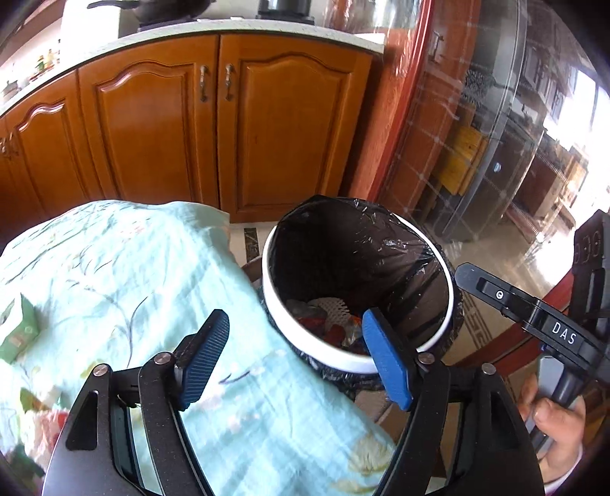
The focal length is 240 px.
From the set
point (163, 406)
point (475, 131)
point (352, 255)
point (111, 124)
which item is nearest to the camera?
point (163, 406)

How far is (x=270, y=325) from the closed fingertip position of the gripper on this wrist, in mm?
77

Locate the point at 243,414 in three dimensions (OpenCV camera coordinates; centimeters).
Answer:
(-3.8, 12.4, 14.4)

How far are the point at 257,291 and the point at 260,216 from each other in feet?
2.393

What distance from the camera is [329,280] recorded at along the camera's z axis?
1.151 ft

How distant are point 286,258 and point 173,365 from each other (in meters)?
0.196

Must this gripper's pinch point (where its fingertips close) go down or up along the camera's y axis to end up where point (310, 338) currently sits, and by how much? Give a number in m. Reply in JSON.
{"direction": "down", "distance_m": 0.031}

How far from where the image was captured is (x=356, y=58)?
1.715 feet

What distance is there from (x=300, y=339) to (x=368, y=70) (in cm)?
78.0

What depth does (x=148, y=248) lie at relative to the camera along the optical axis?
0.241 m

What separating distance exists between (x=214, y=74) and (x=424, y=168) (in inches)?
24.79

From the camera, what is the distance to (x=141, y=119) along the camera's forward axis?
20.49 inches

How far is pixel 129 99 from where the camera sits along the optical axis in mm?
458

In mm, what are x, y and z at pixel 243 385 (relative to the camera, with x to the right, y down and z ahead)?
(-40, 105, 160)

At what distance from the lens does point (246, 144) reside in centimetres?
69.4

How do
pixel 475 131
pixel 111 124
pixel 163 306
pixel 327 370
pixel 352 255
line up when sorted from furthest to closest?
pixel 475 131, pixel 111 124, pixel 352 255, pixel 163 306, pixel 327 370

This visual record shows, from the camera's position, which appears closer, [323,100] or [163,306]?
[163,306]

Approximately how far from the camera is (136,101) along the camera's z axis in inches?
18.60

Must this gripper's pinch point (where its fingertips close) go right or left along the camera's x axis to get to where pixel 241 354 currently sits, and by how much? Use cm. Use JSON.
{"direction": "left", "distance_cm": 4.3}

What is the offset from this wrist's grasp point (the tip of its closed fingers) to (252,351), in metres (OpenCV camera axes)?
(-0.034, 0.048, 0.049)

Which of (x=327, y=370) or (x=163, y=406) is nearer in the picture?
(x=163, y=406)

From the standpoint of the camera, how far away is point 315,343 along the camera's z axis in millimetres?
167

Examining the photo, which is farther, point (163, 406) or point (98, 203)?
point (98, 203)

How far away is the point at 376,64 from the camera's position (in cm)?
57.9

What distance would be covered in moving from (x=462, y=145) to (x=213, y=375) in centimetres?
117.3

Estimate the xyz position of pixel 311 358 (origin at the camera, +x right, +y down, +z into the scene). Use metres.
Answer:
(0.015, 0.088, 0.181)

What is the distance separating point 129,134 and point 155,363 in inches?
30.72
